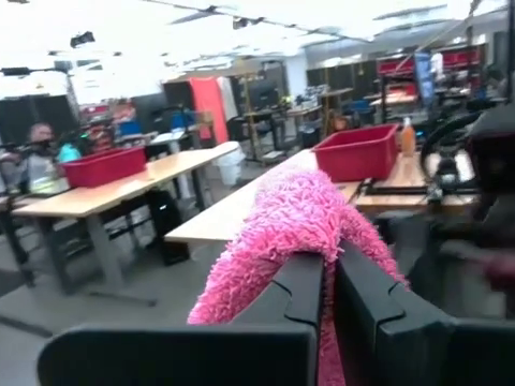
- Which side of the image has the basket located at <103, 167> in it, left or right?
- left
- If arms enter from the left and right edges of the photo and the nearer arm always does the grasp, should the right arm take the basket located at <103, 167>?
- no
